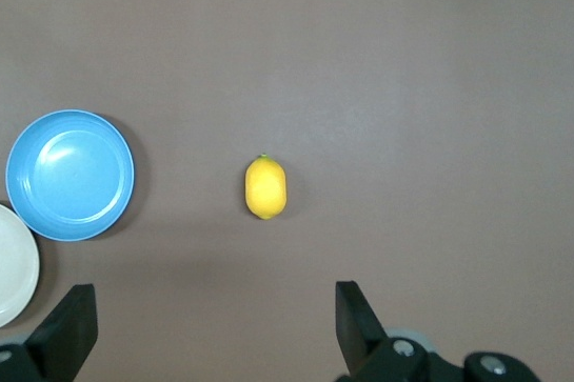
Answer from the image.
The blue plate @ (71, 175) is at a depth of 622 mm.
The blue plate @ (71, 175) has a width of 195 mm.
